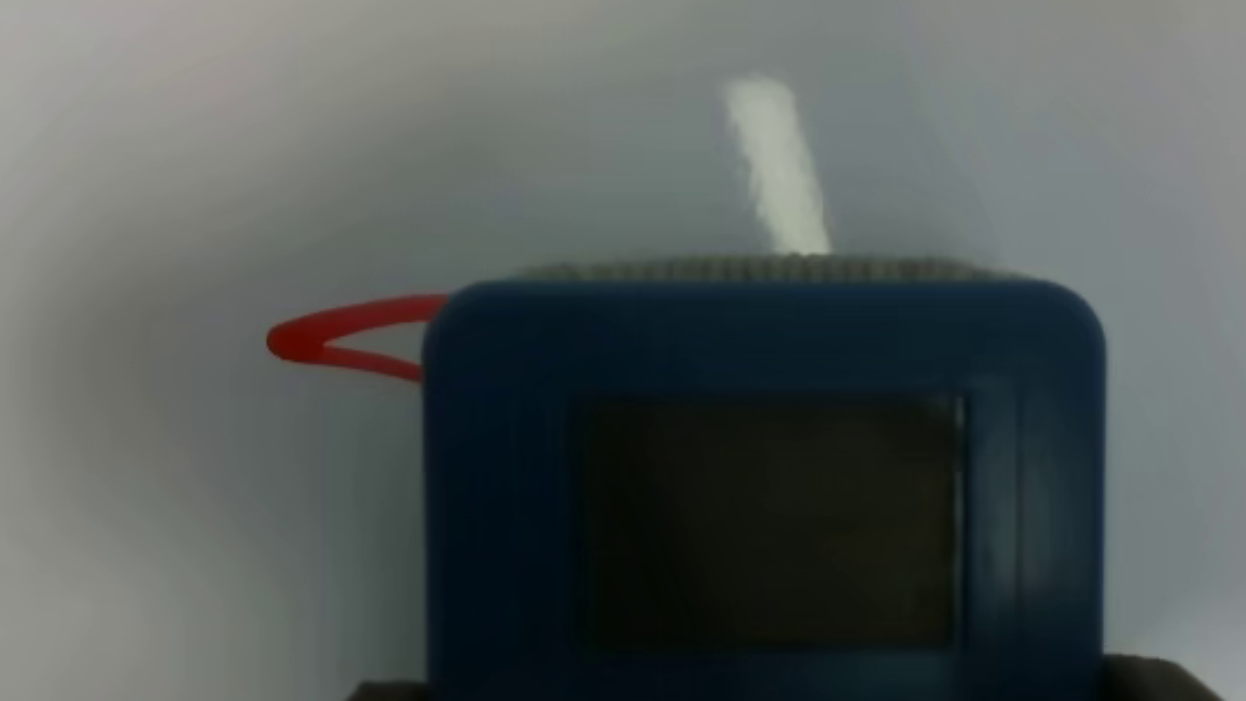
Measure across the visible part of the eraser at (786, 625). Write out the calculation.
Actual span ≈ 5.3 cm
Edge pixels: (428, 625), (1099, 625)
Apparent span = 1099 − 428 = 671 px
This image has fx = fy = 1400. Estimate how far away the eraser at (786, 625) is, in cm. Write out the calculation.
Distance = focal length × actual span ÷ apparent span = 1400 × 5.3 ÷ 671 = 11.1 cm
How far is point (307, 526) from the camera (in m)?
0.142
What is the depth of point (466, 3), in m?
0.140
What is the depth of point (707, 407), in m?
0.110
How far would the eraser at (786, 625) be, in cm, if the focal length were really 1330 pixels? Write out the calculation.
Distance = focal length × actual span ÷ apparent span = 1330 × 5.3 ÷ 671 = 10.5 cm
